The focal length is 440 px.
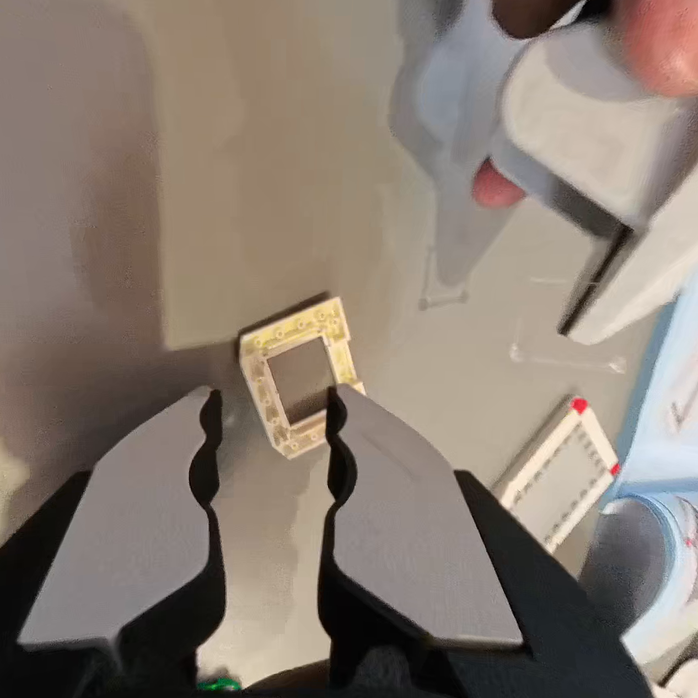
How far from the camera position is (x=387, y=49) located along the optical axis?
0.553 ft

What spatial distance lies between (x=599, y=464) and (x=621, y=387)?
0.147ft

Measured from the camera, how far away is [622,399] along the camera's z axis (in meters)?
0.277

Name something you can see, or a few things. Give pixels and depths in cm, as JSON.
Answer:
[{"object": "desk", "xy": [69, 235], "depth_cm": 12.0}]

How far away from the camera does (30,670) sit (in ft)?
0.153

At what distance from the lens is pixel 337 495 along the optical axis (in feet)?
0.346

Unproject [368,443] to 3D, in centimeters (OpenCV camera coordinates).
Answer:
(0.3, 2.2, 10.2)

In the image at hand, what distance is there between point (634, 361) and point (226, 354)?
0.766ft

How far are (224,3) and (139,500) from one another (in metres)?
0.139

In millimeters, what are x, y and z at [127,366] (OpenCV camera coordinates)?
(-70, 6, 131)

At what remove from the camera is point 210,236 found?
0.142m

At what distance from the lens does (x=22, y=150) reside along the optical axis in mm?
113

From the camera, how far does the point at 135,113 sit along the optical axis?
0.418ft

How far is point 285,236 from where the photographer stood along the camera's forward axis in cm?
15.6
